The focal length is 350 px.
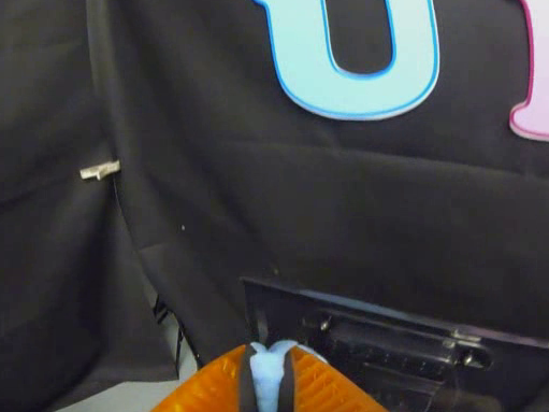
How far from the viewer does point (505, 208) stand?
0.479 m

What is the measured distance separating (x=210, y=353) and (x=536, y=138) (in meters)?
1.171

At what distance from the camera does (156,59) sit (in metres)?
0.710

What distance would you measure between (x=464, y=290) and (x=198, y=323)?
0.811 m

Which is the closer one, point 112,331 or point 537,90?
point 537,90

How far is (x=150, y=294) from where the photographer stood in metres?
1.114

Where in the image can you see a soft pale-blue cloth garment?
(270,379)

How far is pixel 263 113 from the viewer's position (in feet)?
2.097

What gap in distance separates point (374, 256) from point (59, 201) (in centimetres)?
78.0

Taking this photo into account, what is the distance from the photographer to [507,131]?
42.9 centimetres

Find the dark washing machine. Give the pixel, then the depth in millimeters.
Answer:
[422,363], 287 millimeters

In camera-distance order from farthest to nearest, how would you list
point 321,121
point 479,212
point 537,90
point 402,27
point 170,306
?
point 170,306
point 321,121
point 479,212
point 402,27
point 537,90

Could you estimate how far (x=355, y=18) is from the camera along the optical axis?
1.534 feet

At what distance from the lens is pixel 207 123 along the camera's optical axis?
28.36 inches

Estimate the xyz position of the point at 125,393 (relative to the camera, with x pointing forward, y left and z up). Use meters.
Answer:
(1.165, 0.615, -0.887)

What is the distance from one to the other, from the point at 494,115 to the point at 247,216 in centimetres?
55.6

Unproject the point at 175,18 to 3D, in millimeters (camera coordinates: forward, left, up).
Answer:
(629, 210, 457)

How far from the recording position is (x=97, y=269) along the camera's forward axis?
3.127 ft

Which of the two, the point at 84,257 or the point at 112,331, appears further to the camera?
the point at 112,331
